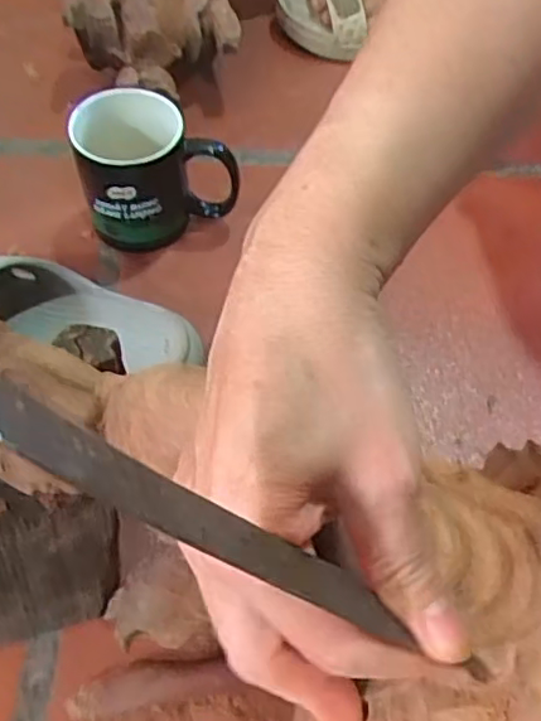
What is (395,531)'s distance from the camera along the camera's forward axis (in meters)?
0.203

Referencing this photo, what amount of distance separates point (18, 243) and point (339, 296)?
0.444 m

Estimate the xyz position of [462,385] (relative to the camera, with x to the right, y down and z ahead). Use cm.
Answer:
(14.1, 1.8, 54.5)

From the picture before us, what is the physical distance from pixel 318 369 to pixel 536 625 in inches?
4.54

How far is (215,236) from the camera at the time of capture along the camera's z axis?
23.73 inches

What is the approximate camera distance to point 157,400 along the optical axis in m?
0.278

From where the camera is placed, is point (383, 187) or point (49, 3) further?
point (49, 3)

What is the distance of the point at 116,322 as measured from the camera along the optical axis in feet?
1.751

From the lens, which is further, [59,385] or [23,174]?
[23,174]

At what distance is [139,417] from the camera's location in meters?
0.283

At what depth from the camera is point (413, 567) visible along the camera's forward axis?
20.7 cm

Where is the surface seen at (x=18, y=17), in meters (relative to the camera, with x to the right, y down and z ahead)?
(-0.243, -0.332, 0.723)

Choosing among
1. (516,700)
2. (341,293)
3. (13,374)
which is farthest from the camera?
(13,374)

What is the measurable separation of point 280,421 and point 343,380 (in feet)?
0.067

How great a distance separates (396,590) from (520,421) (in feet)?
1.152

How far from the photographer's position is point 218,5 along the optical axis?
629 mm

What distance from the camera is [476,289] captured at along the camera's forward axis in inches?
22.87

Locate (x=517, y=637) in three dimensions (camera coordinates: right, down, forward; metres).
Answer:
(0.079, 0.088, 0.236)

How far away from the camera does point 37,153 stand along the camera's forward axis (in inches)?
25.61

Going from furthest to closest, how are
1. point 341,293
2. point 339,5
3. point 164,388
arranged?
point 339,5, point 164,388, point 341,293

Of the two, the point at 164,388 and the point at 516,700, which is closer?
the point at 516,700

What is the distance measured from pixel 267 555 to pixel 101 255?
1.459ft

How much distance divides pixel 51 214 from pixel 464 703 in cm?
49.5
